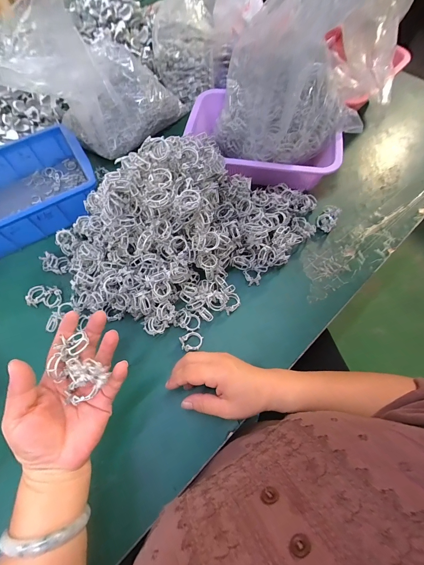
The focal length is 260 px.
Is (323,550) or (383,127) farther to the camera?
(383,127)

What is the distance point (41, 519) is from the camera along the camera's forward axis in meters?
0.218

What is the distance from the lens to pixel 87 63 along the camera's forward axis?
1.452 ft

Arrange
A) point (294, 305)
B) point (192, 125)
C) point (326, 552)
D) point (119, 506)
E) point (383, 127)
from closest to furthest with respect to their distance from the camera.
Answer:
point (326, 552) → point (119, 506) → point (294, 305) → point (192, 125) → point (383, 127)

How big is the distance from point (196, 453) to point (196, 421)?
0.034 metres

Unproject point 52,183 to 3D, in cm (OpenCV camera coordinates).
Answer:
(-30.7, -19.0, 50.3)

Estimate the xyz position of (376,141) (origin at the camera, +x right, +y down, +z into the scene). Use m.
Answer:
(0.329, -0.283, 0.525)

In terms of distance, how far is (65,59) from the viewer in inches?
17.64

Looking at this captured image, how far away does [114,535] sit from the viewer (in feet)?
0.936

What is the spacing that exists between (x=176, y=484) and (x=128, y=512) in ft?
0.192

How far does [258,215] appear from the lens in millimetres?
393

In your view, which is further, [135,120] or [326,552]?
[135,120]

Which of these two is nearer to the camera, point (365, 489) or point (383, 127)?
point (365, 489)

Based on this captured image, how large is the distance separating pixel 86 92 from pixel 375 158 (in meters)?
0.543

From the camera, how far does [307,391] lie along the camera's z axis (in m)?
0.312

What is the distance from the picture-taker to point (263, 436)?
0.906 feet

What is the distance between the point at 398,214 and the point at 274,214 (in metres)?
0.216

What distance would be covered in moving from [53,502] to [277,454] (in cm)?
19.9

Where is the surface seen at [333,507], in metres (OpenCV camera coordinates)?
(0.085, 0.158, 0.184)

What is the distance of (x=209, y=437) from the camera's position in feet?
1.072

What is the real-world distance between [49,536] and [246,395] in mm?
204

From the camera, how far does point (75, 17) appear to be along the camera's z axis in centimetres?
62.6

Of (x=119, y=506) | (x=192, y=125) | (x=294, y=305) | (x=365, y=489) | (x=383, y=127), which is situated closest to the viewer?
(x=365, y=489)
